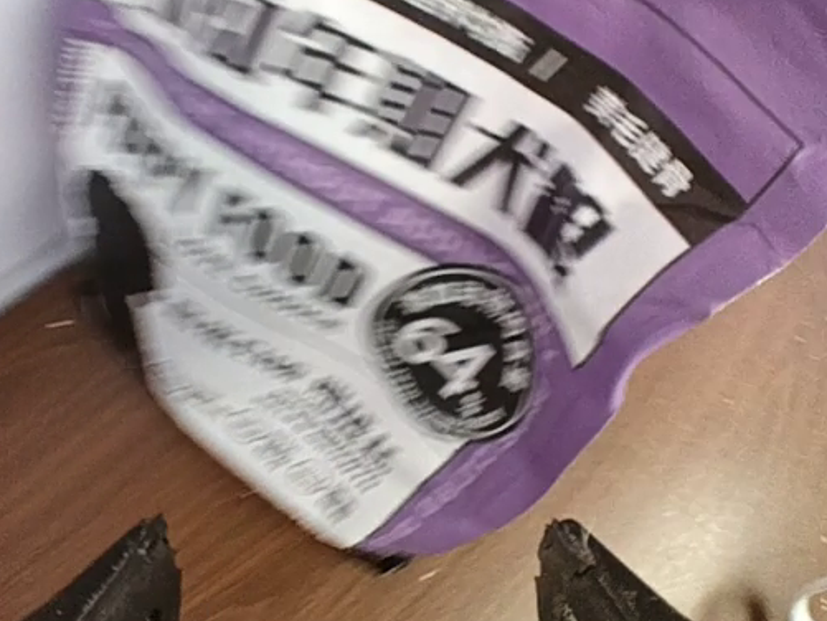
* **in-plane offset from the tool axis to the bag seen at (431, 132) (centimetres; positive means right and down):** (2, -6)
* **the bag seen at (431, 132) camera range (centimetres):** 15
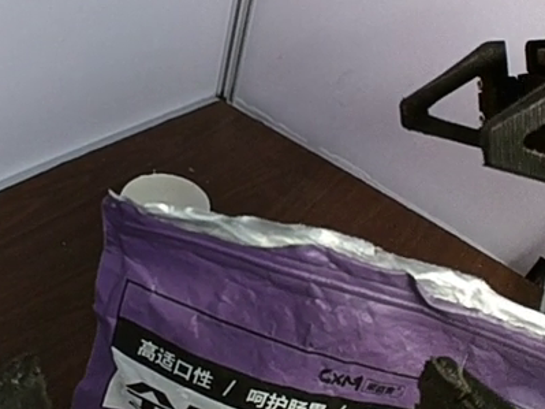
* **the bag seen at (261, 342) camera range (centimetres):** 17
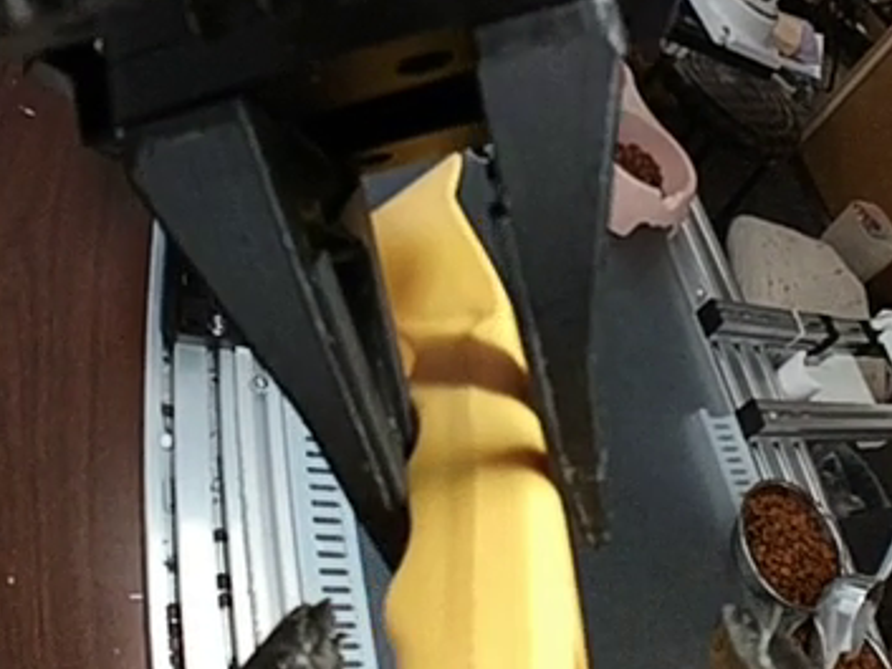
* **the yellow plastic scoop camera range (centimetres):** 9
